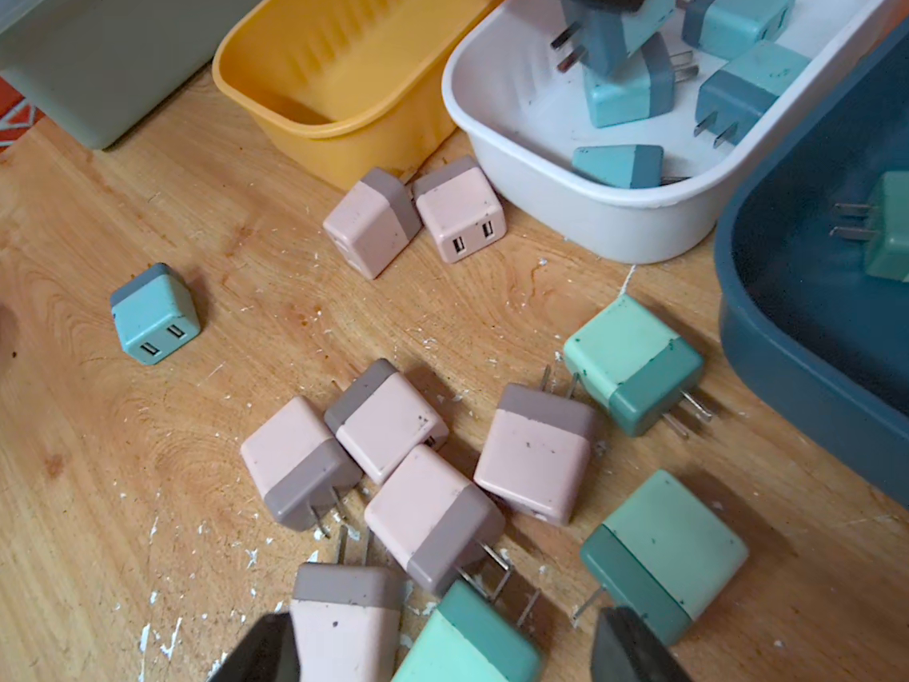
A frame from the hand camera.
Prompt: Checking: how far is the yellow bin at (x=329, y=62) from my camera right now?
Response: 42.7 cm

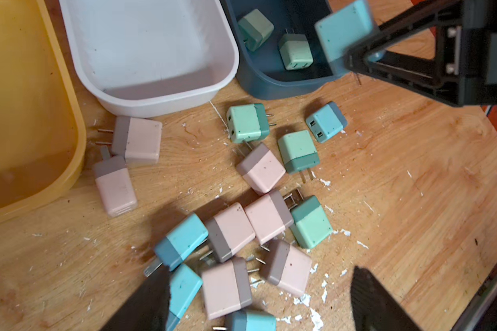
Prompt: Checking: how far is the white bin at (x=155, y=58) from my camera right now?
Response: 33.9 cm

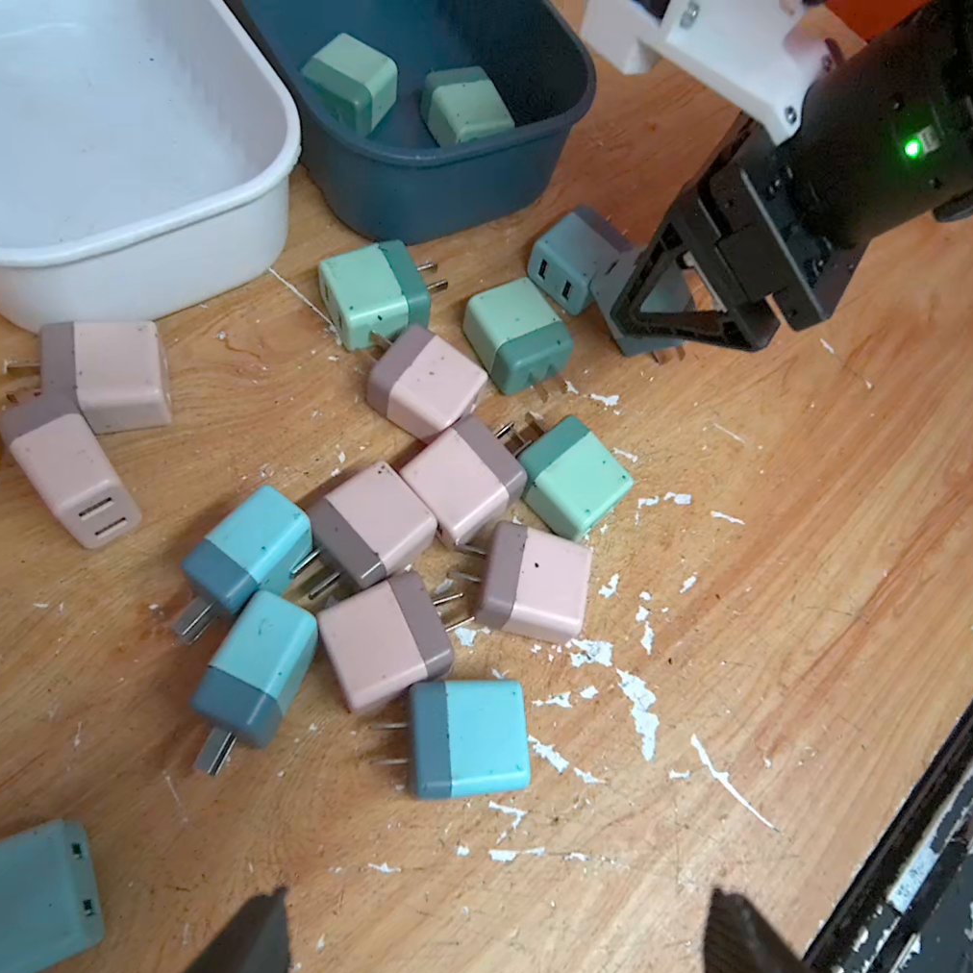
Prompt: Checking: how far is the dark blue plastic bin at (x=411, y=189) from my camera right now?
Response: 32.1 cm

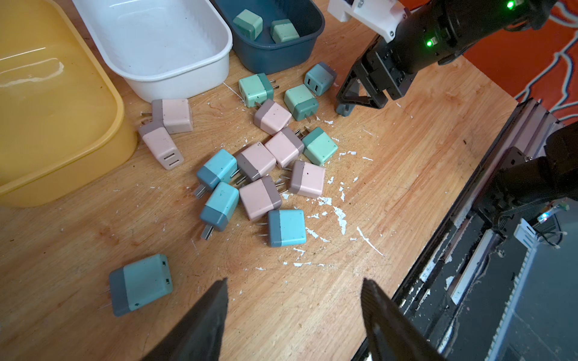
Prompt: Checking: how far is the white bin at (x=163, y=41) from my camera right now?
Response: 34.4 cm

